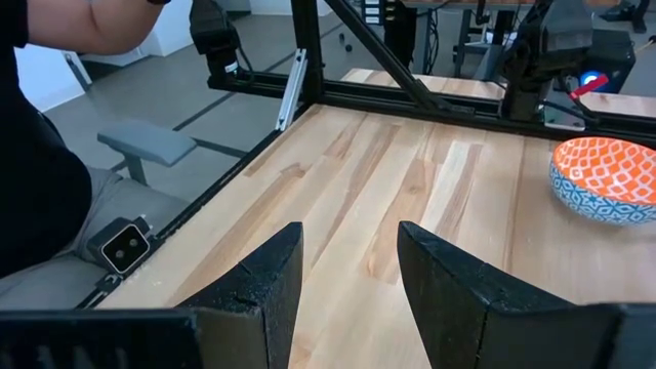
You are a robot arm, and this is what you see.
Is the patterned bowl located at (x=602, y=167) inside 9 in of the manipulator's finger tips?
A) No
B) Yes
A) No
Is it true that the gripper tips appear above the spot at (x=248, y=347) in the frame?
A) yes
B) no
A) yes
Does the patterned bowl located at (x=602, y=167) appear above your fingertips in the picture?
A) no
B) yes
B) yes
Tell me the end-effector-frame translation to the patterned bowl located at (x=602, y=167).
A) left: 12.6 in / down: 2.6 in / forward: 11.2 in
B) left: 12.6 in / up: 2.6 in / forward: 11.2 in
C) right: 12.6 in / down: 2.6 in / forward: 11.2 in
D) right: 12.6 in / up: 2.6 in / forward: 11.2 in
C) right: 12.6 in / down: 2.6 in / forward: 11.2 in
